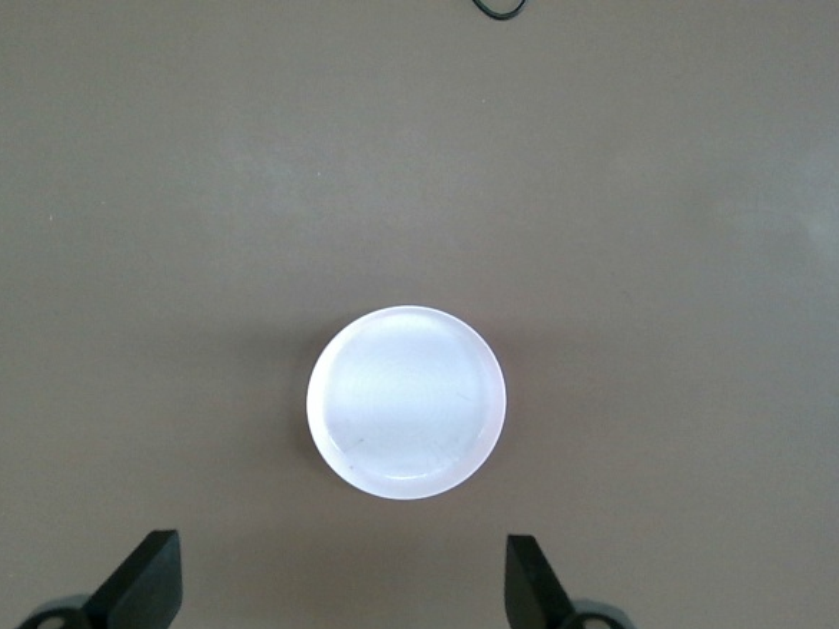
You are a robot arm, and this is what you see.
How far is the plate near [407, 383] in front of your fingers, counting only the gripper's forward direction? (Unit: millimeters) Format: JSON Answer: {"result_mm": 363}
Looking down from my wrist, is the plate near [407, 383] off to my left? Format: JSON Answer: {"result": false}
